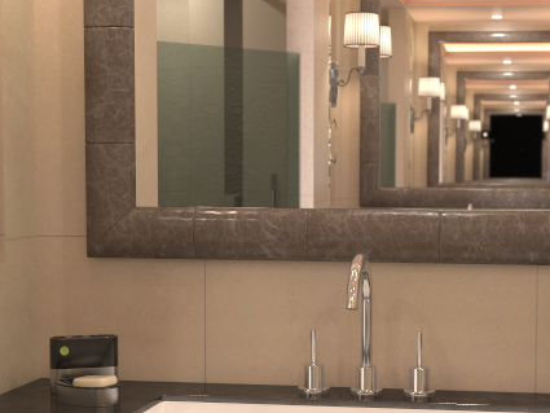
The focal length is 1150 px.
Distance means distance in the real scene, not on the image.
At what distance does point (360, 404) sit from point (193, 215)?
1.60 ft

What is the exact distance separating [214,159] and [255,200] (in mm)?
111

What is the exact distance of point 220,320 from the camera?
225 cm

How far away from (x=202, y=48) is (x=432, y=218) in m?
0.54

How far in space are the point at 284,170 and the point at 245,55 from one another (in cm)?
23

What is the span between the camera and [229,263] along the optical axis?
224 cm

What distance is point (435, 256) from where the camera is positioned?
212 cm

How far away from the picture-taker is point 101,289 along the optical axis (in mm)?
2297

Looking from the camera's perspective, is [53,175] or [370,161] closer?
[370,161]

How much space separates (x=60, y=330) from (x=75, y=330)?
0.03 meters

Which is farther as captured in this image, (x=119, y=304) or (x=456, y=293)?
(x=119, y=304)

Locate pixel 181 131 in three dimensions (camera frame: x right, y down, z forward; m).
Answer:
(-0.18, -0.14, 2.23)

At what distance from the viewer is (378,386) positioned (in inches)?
85.9

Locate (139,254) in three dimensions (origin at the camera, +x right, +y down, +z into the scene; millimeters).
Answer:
(-259, 93, 2245)

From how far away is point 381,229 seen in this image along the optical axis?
213 cm

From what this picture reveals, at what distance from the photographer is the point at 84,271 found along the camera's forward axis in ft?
7.56

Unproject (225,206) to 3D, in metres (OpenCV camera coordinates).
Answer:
(-0.09, 0.00, 2.22)

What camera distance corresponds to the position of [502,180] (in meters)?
2.10

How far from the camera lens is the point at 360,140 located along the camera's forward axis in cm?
216

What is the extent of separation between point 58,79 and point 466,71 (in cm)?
79

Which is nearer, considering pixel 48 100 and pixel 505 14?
pixel 505 14
